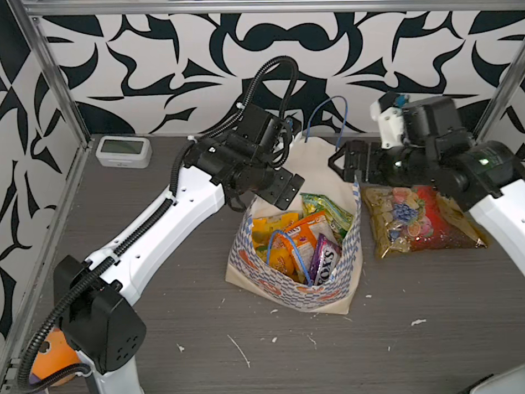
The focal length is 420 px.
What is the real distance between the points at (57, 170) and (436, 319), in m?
1.02
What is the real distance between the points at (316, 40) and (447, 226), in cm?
55.4
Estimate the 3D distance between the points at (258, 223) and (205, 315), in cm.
23.9
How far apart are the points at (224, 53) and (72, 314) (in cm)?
77.0
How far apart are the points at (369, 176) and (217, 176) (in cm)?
24.3
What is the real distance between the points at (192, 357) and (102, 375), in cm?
35.5
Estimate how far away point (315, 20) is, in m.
1.01
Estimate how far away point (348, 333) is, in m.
0.88
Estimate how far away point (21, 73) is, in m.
0.97
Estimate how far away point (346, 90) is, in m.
1.15
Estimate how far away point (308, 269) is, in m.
0.83
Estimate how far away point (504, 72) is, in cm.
111.6
